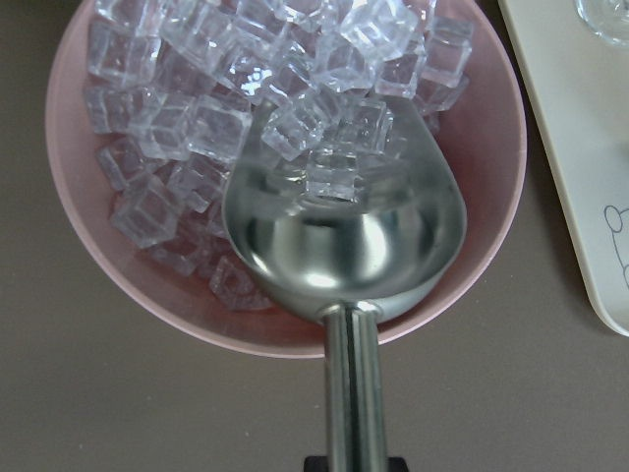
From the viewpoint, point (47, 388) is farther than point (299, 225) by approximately 10.3 centimetres.
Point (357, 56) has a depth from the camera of 20.0 centimetres.
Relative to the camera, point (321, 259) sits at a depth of 13.5 centimetres.
